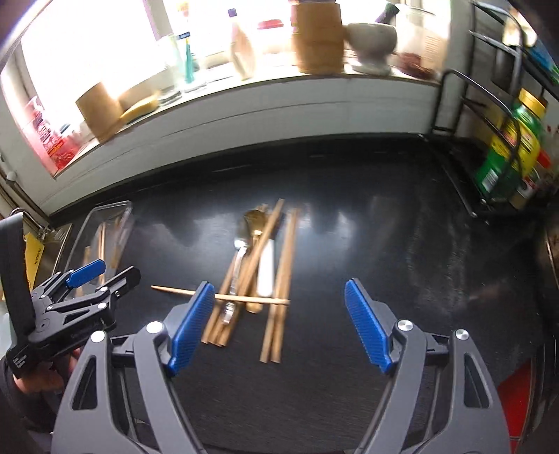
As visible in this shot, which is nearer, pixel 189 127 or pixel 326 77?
pixel 326 77

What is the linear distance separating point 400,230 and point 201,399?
1.270 feet

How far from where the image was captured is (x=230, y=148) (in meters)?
0.42

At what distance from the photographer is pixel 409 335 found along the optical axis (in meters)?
0.07

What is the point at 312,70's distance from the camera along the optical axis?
11.49 inches

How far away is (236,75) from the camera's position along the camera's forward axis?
32.1 centimetres

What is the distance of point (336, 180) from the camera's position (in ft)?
1.25

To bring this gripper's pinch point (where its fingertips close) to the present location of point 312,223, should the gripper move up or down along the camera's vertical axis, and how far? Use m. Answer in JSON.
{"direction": "up", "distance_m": 0.046}

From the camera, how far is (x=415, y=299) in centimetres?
24.2

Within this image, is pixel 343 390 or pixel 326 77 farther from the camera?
pixel 326 77

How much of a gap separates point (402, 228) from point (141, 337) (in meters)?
0.35

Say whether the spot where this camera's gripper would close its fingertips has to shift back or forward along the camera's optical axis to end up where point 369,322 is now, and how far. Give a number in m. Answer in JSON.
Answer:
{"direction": "back", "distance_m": 0.047}

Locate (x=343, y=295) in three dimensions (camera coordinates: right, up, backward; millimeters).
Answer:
(82, -87, -266)

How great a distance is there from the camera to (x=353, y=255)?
29.6 cm

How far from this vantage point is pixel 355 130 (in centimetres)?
38.9

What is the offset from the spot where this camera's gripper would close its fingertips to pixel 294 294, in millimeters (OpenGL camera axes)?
(17, -50, -149)

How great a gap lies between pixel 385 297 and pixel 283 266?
14.8 centimetres

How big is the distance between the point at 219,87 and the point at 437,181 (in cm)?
46.7

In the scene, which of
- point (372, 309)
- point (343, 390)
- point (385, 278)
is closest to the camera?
point (372, 309)

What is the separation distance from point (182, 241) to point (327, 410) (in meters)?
0.35

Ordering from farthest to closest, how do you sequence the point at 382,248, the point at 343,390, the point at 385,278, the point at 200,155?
the point at 200,155 > the point at 382,248 > the point at 385,278 > the point at 343,390

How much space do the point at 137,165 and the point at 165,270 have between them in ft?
0.97

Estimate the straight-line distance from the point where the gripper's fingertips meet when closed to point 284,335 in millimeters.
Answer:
154

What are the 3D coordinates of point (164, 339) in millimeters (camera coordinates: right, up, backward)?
(-46, -43, -67)

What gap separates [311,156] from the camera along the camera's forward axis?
42.7 centimetres

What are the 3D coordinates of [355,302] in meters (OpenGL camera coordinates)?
(0.038, -0.038, -0.101)

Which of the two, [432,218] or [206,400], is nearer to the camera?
[206,400]
